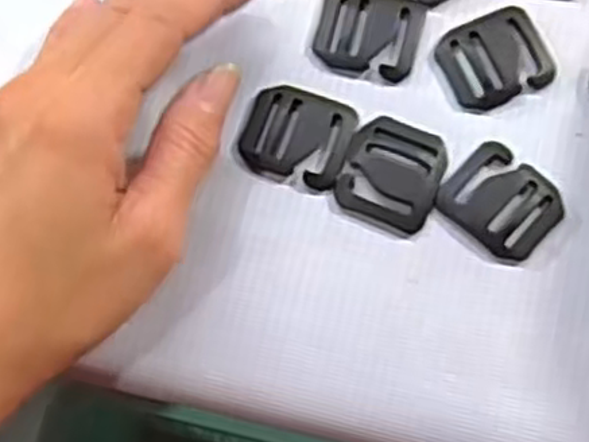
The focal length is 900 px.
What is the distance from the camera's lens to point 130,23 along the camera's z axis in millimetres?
255

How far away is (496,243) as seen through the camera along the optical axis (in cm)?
29.1

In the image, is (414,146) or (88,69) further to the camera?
(414,146)

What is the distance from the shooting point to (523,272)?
0.290 meters

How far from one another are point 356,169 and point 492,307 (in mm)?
62

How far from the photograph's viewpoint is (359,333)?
285 mm

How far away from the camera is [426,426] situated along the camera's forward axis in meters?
0.283

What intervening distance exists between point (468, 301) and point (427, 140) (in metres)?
0.054

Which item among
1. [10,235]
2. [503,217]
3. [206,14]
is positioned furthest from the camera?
[503,217]

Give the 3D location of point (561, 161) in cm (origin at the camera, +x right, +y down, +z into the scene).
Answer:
(8.7, -2.0, 30.0)

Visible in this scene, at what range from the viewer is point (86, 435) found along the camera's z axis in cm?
42.0

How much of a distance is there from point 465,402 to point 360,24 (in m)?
0.129

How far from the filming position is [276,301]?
28.7cm

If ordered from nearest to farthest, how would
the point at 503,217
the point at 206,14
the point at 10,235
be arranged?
1. the point at 10,235
2. the point at 206,14
3. the point at 503,217

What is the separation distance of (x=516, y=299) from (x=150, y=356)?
0.382ft

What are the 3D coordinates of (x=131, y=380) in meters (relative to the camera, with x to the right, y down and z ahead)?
(-0.051, 0.050, 0.282)

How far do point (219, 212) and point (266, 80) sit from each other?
49mm

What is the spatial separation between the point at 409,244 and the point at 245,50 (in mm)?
86

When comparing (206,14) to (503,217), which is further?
(503,217)

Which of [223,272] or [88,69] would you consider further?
[223,272]

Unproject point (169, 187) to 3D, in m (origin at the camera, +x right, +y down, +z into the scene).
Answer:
(-0.036, -0.009, 0.255)

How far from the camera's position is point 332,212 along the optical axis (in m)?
0.295

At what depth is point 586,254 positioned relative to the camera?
0.292 meters
